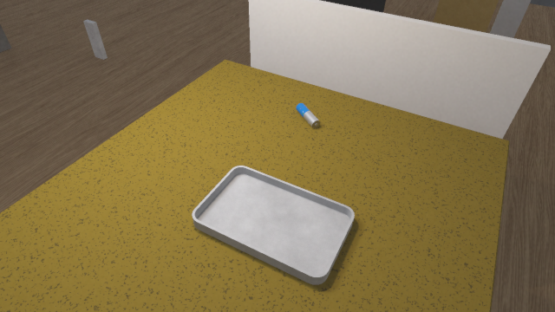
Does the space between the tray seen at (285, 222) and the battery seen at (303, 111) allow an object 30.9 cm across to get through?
no
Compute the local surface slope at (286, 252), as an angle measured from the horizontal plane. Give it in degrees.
0°
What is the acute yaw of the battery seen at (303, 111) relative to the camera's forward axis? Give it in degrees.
26°
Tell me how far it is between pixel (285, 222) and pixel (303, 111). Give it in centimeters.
26.3 cm
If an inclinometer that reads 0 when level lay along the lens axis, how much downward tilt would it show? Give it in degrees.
41°
